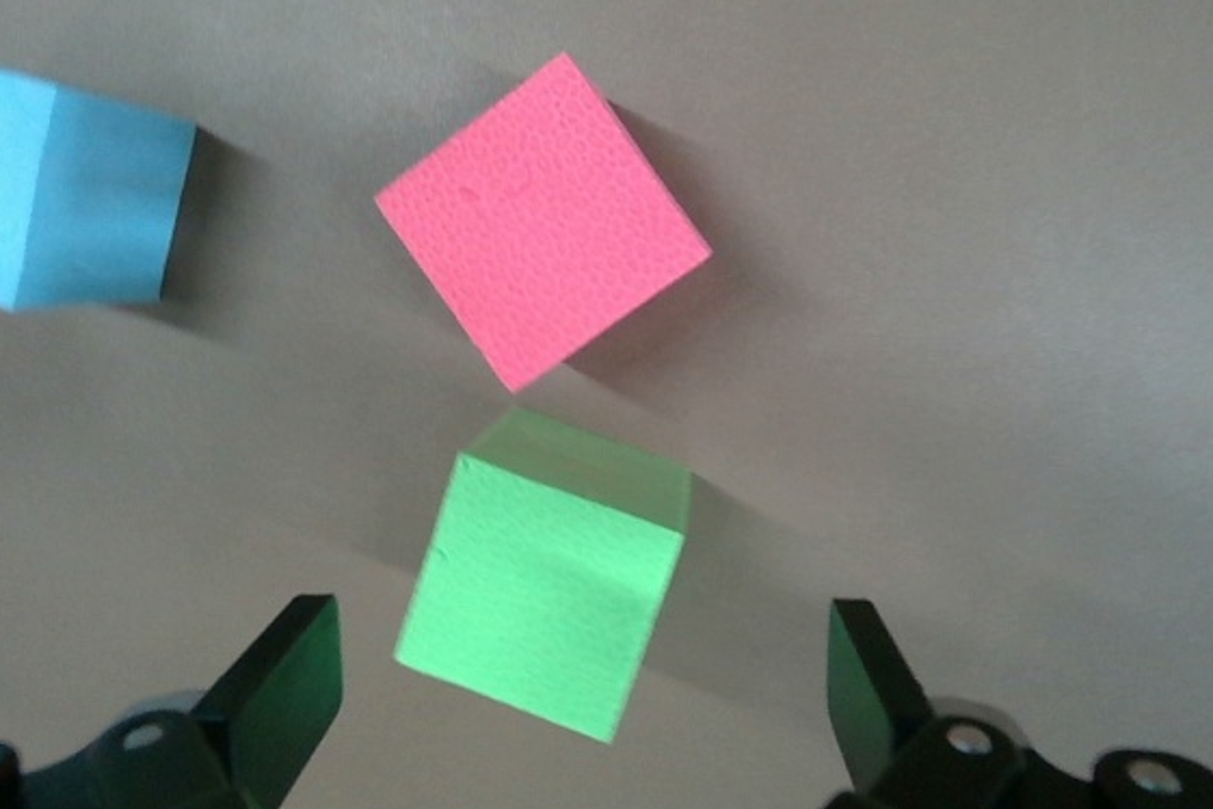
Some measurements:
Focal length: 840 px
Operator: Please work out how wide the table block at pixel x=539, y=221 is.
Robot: A grasp on the table block at pixel x=539, y=221 requires a jaw opening of about 6.0 centimeters.
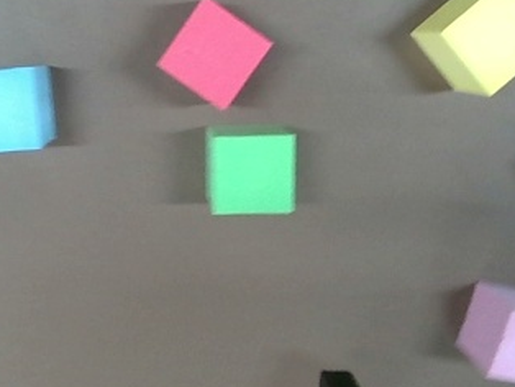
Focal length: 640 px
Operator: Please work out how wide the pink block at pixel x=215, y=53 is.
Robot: A grasp on the pink block at pixel x=215, y=53 requires a jaw opening of about 5.9 centimeters.
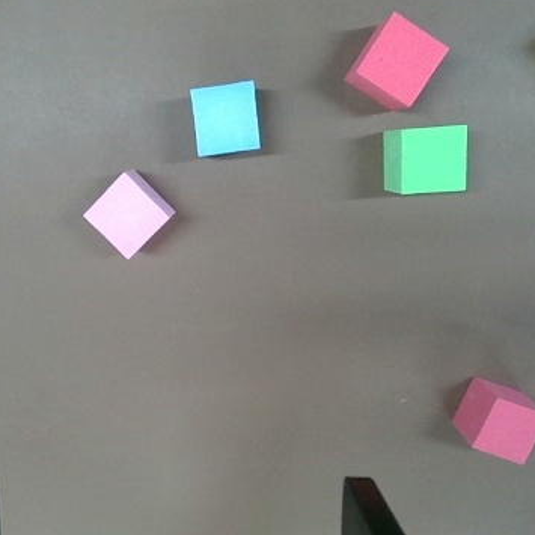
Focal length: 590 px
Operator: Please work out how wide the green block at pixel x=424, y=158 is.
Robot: A grasp on the green block at pixel x=424, y=158 requires a jaw opening of about 7.4 centimeters.
